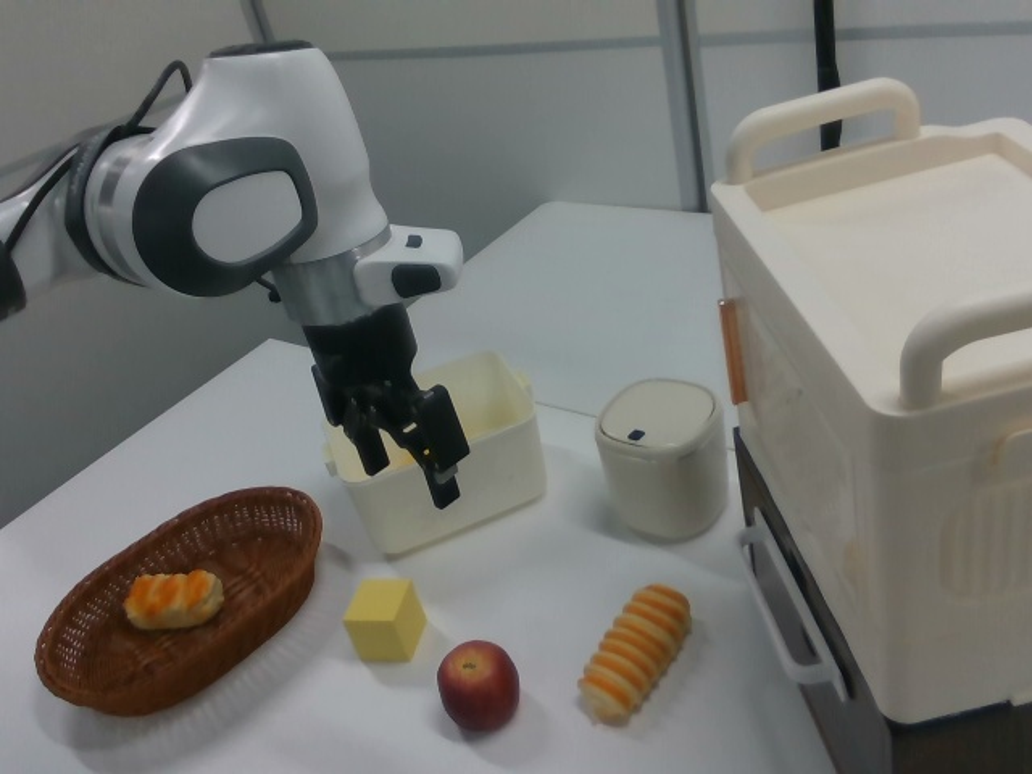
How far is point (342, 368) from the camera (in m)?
0.691
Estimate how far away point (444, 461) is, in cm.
70.3
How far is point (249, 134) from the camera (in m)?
0.584
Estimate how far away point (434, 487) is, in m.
0.735
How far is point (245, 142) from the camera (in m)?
0.581
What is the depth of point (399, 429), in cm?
72.0
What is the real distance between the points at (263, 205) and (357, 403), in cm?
20.2
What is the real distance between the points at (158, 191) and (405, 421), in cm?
25.1
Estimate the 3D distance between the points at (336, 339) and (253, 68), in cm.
18.6
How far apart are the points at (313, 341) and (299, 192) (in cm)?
12.8
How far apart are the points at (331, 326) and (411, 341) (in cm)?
5.9
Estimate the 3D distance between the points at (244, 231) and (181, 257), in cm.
3.9
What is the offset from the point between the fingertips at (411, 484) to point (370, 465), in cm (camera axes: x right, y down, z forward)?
-3.7, -1.4, 2.1
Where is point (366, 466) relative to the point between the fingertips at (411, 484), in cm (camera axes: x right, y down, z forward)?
-3.9, -1.3, 2.0
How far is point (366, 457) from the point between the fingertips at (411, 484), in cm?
4.7
